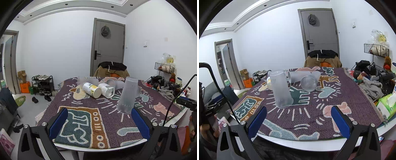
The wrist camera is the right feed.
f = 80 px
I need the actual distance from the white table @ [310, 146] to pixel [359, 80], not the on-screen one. 45.6 cm
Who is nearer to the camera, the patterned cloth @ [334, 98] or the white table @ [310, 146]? The white table
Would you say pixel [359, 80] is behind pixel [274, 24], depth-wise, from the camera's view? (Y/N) N
